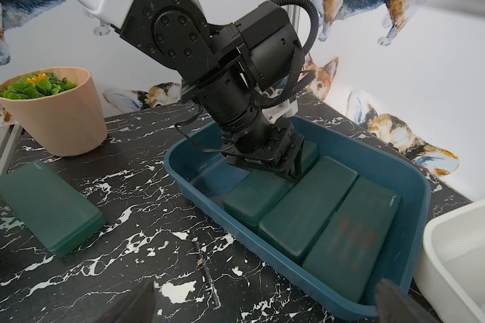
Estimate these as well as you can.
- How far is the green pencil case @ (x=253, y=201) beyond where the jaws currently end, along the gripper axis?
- 200 mm forward.
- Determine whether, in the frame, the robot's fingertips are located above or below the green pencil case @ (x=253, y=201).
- The robot's fingertips appear below the green pencil case @ (x=253, y=201) in the frame.
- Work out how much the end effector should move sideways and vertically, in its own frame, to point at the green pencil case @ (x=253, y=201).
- Move 19 mm to the left and 98 mm down.
